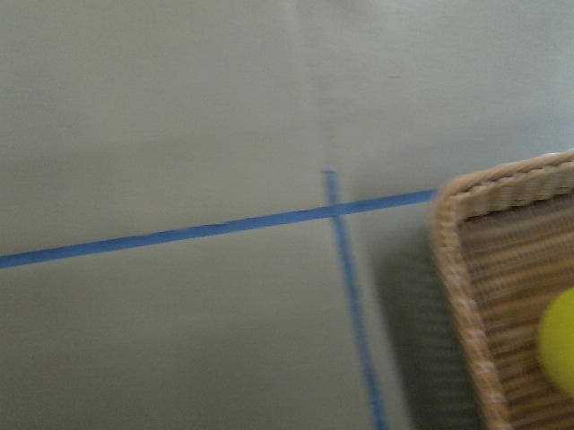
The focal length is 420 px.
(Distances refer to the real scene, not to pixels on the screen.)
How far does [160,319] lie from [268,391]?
0.371ft

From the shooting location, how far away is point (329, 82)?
0.385m

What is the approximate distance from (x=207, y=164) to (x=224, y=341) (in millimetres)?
158

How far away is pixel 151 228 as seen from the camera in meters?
0.367

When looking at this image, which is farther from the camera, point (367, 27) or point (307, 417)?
point (367, 27)

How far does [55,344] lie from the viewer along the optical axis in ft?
1.165

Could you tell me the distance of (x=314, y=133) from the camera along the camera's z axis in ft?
1.252

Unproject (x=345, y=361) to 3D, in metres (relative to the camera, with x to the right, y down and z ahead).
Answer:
(0.052, 0.127, 0.369)

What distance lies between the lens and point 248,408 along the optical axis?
362 mm

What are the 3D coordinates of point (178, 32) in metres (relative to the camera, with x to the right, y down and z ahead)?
(-0.100, -0.169, 0.380)

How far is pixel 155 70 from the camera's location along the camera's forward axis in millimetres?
376

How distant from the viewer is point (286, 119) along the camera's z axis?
38.1 centimetres

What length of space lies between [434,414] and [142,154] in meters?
0.344

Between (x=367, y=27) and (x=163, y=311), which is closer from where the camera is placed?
(x=163, y=311)

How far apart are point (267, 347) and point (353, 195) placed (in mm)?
155

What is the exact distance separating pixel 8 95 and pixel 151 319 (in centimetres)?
23.5

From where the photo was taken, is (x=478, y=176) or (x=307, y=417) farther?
(x=307, y=417)

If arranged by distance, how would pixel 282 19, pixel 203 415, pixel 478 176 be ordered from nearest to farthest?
pixel 478 176 → pixel 203 415 → pixel 282 19

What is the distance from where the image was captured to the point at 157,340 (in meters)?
0.361

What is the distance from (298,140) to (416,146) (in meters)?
0.110

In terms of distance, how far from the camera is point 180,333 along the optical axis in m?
0.362

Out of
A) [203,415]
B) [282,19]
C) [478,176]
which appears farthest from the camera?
[282,19]

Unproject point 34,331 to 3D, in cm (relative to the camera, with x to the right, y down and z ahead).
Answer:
(-21.6, 9.7, 35.5)
